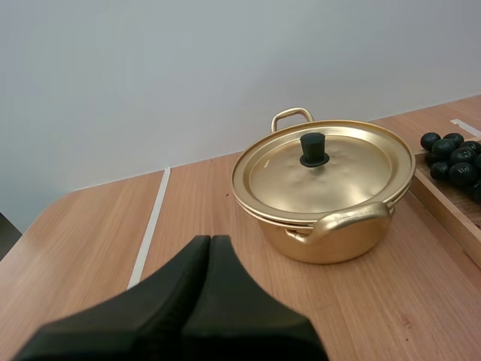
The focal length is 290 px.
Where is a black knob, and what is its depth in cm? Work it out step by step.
Position in the image: (313, 142)
Endpoints: (309, 133), (315, 166)
Size in the image = √((315 − 309)² + (166 − 133)²) = 34 px
True size ≈ 3.1 cm
Distance = focal length × true size / size in the image = 290 × 3.1 / 34 = 26.4 cm
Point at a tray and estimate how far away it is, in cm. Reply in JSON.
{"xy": [452, 207], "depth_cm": 26.0}
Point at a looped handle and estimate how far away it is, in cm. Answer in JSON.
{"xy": [296, 110], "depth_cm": 35.4}
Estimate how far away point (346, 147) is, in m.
0.290
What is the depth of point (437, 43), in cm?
42.4
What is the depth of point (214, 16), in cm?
38.7
